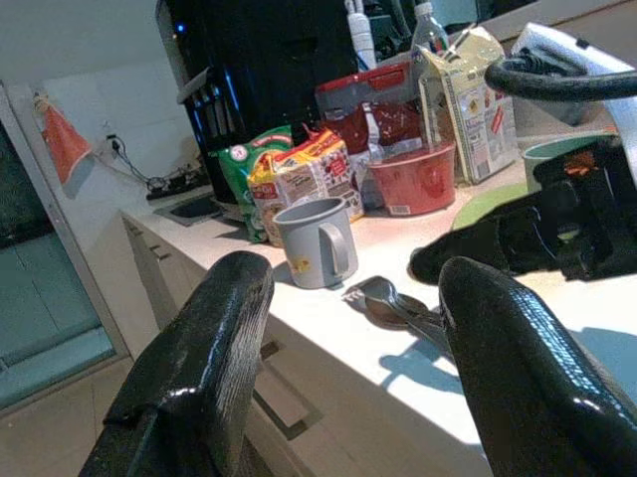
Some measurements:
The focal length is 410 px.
Distance of pixel x=531, y=82 from the lens in metres? Round it. 0.12 m
Is pixel x=444, y=38 at a shallower depth than pixel x=203, y=123? Reply YES or NO. YES
Which has more distance from the camera: pixel x=303, y=133 or pixel x=570, y=219? pixel x=303, y=133
What distance is pixel x=318, y=123 from the camera at in metres? Round it. 0.67 m
What's the distance between pixel x=203, y=123 and pixel x=531, y=82 in metres? Round it. 0.80 m
Camera distance of pixel x=406, y=195 in metres? Round it. 0.56 m
